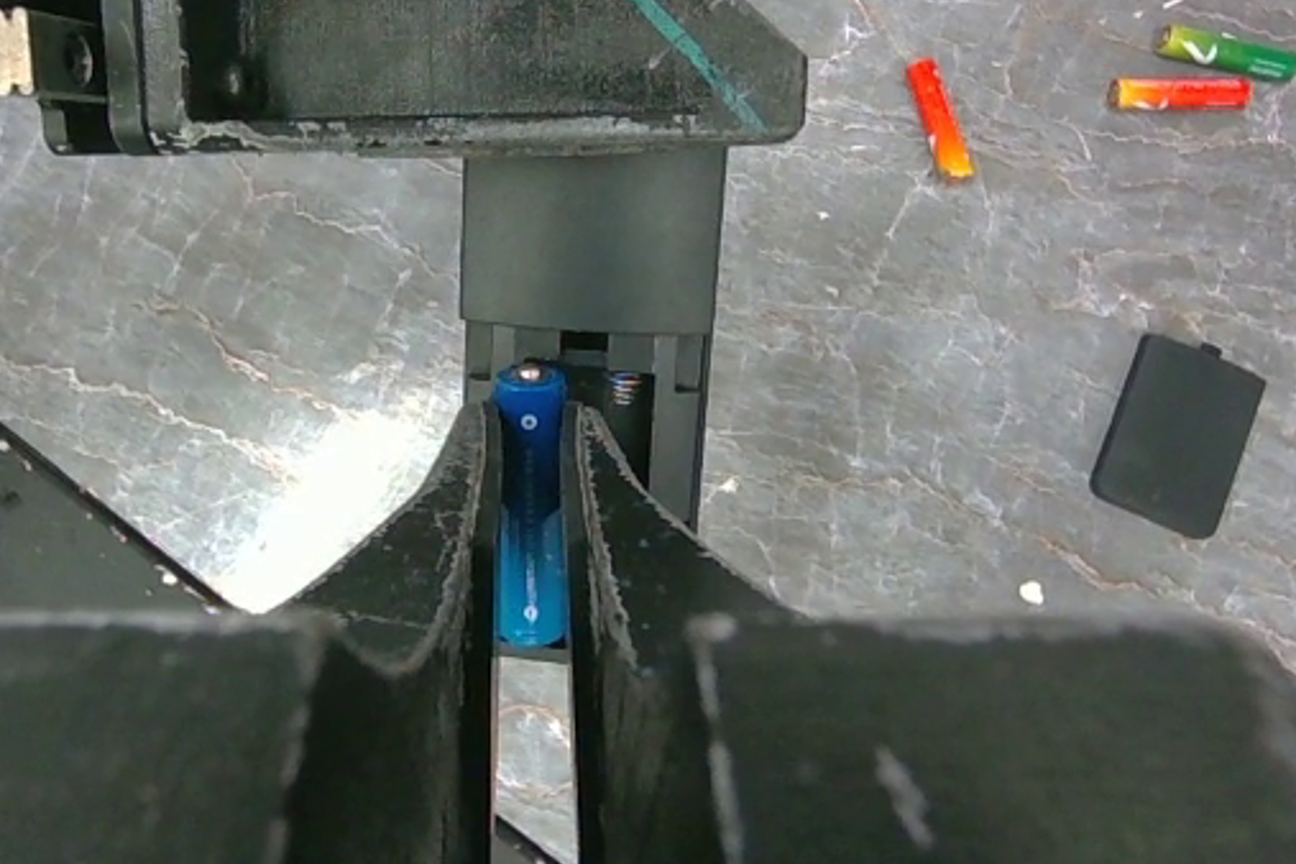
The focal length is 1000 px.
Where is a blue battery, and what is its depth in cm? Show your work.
Position in the image: (530, 509)
Edge pixels: (530, 364), (533, 648)
Span in pixels = sqrt((533 - 530)^2 + (648 - 364)^2) = 284 px
Actual span ≈ 3.9 cm
Depth = focal length * actual span / span in pixels = 1000 * 3.9 / 284 = 13.7 cm
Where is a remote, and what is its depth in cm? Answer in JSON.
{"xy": [594, 272], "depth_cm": 14.3}
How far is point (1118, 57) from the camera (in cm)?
34.5
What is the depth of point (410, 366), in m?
0.34
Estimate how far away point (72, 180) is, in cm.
35.8
